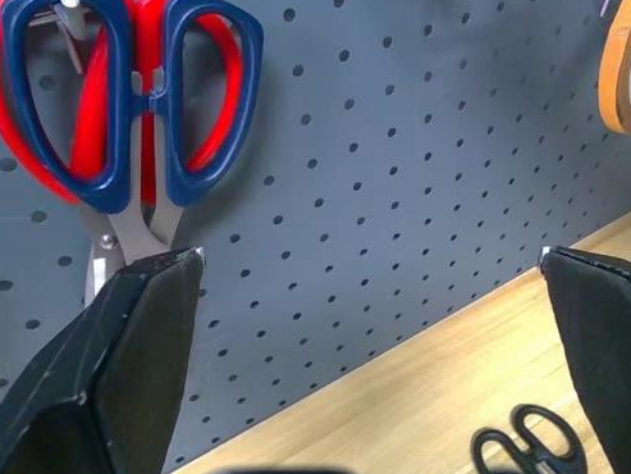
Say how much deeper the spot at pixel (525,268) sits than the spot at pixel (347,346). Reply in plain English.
Something like 0.063 meters.

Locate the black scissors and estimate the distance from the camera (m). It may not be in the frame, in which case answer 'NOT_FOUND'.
(536,450), 0.297 meters

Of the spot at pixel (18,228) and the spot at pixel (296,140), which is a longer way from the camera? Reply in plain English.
The farther one is the spot at pixel (296,140).

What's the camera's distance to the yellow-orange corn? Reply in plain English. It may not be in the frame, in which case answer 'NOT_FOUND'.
NOT_FOUND

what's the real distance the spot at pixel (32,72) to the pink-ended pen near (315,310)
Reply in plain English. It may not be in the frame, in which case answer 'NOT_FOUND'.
NOT_FOUND

